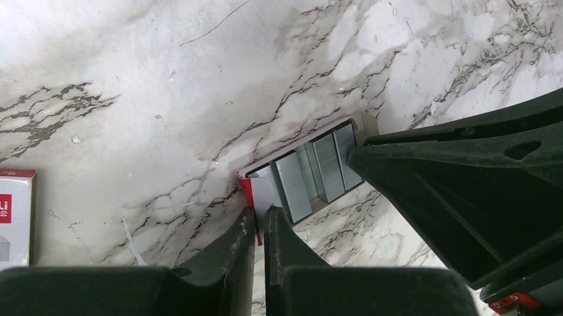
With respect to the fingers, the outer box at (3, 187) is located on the left.
